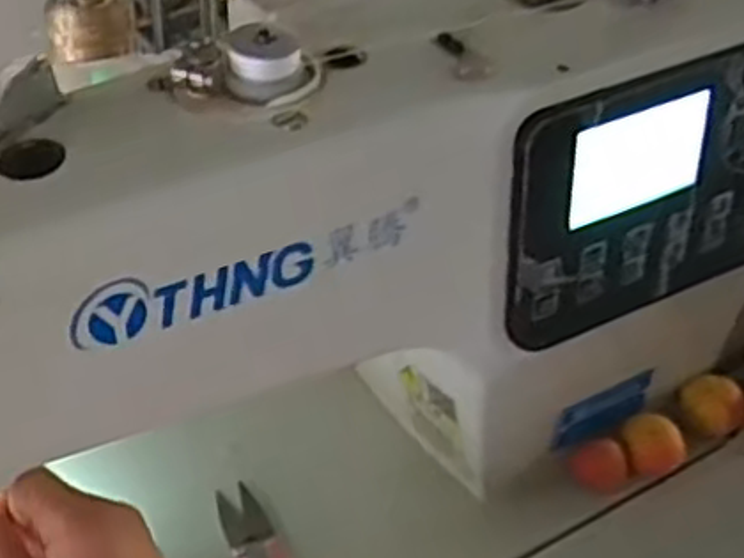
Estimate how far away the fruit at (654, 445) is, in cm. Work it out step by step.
Endpoints: (623, 444), (686, 444)
True span ≈ 3.0 cm
Apparent span = 686 − 623 = 63 px
Focal length ≈ 1020 px
Distance = focal length × true span ÷ apparent span = 1020 × 3.0 ÷ 63 = 48.6 cm
